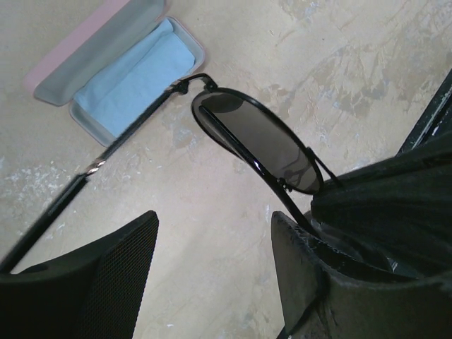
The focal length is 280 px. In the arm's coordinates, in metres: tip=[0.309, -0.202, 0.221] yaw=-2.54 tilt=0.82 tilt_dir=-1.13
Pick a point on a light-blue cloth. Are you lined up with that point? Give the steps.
Light-blue cloth: pixel (120, 92)
Spot straight below the gripper: (195, 187)
Offset right in the image ≈ -0.087 m
Offset up in the image ≈ 0.113 m
Image right, in the arm's axes = (cos(yaw), sin(yaw)) = (cos(-2.54), sin(-2.54)) = (-0.824, -0.566)
Image up, in the arm's axes = (-sin(yaw), cos(yaw)) = (0.566, -0.824)
Move = offset right * image right + offset up * image up = -0.087 * (-0.824, -0.566) + 0.113 * (0.566, -0.824) = (0.136, -0.044) m
Goal = tip + move = (0.309, -0.202) + (0.136, -0.044) = (0.445, -0.246) m
Distance to move = sqrt(0.136^2 + (-0.044)^2) = 0.143 m
Lined up (within 0.02 m)? 0.143 >= 0.02, so no
